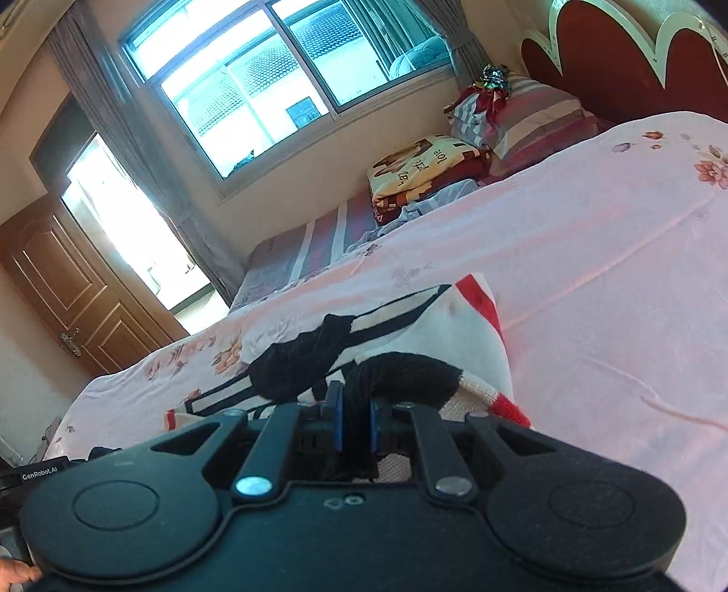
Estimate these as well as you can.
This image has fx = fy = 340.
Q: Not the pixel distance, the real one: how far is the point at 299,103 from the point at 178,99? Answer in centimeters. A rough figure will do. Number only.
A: 79
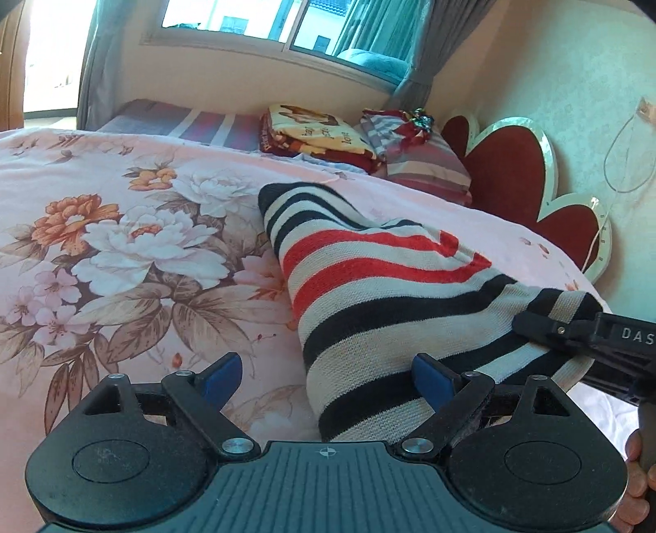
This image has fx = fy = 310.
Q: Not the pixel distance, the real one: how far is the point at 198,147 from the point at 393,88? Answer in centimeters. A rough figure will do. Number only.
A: 172
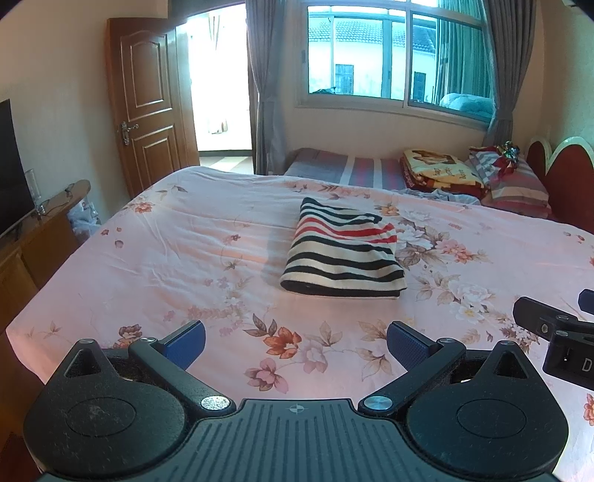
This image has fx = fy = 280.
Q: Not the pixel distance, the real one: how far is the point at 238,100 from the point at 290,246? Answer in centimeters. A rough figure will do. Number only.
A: 337
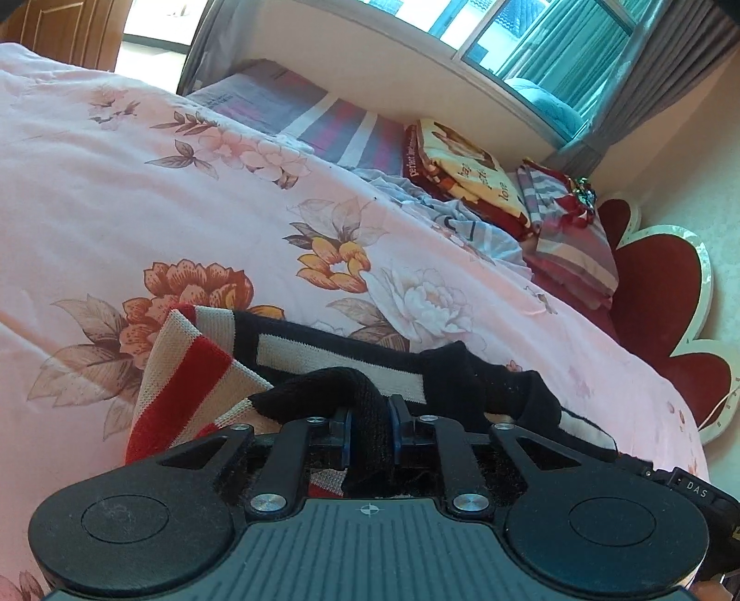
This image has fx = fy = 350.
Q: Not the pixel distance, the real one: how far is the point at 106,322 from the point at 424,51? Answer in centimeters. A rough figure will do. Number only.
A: 168
